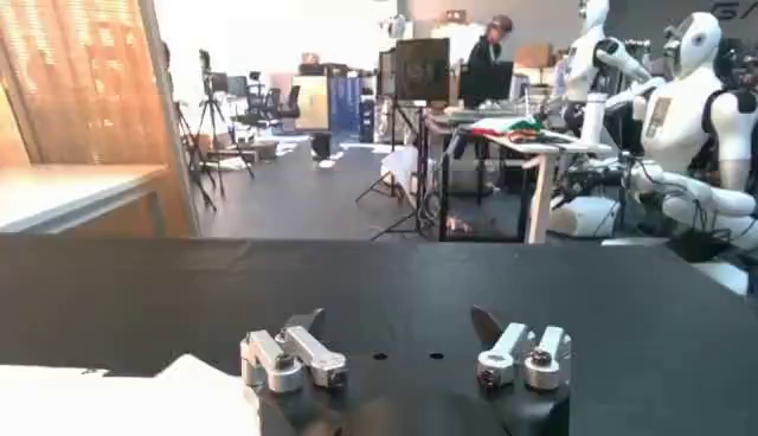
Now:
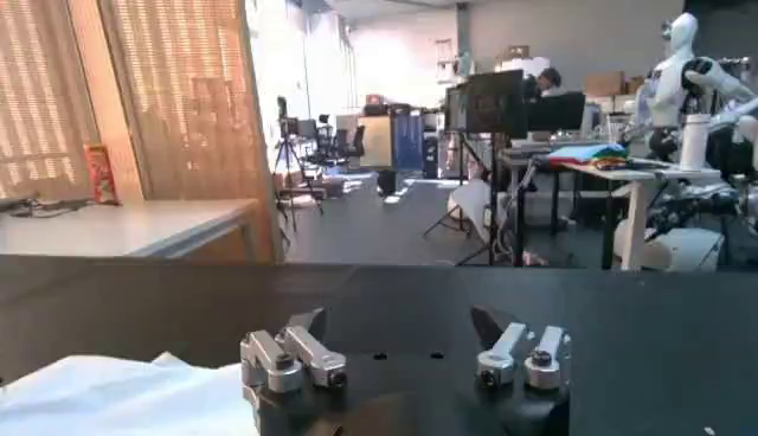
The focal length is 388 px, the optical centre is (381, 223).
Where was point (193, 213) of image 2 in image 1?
[88, 180]
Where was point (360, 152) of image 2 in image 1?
[295, 113]
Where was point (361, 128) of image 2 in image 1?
[296, 88]
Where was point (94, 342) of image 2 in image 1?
out of view
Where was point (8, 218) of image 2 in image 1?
out of view
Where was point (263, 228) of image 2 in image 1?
[173, 196]
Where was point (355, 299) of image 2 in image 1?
[243, 275]
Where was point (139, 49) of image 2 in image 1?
out of view
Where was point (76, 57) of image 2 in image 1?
out of view
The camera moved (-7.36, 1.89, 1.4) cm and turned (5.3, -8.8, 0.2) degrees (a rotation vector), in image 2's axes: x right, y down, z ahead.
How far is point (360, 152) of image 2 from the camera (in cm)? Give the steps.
Same point in image 1: (295, 113)
Lens distortion: small
Without the rotation = (295, 113) rotated by (-5.3, 8.8, -0.2) degrees = (357, 153)
Shift in x = 357 − 360 = -3 px, too small to triangulate
Depth by eye ≈ 615.7 cm
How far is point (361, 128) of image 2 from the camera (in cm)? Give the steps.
Same point in image 1: (296, 88)
Lens distortion: small
Without the rotation = (296, 88) rotated by (-5.3, 8.8, -0.2) degrees = (358, 130)
Shift in x = 358 − 361 = -3 px, too small to triangulate
Depth by eye ≈ 610.4 cm
